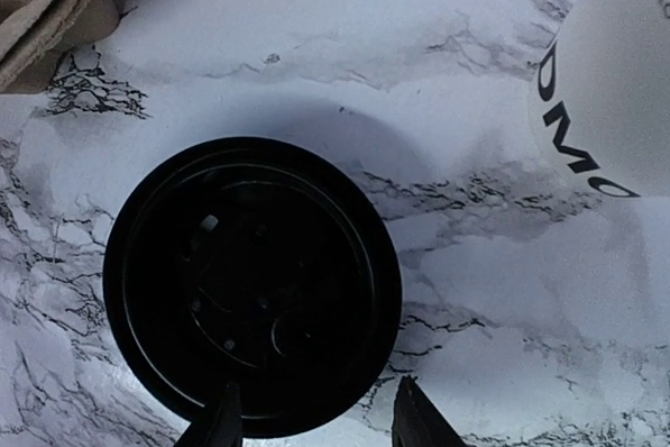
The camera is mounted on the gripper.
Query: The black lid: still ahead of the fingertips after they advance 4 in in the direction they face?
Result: no
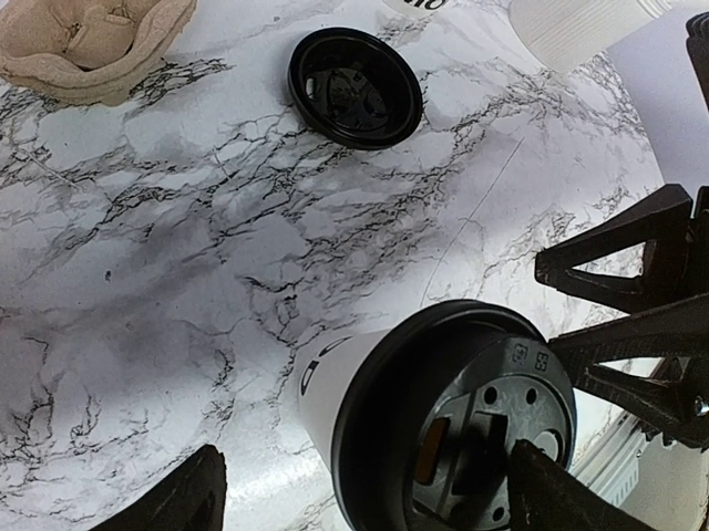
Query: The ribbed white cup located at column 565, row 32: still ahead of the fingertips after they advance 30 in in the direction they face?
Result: no
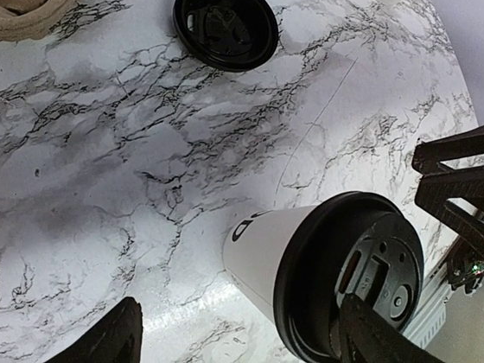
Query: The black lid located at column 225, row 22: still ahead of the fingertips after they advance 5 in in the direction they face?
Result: yes
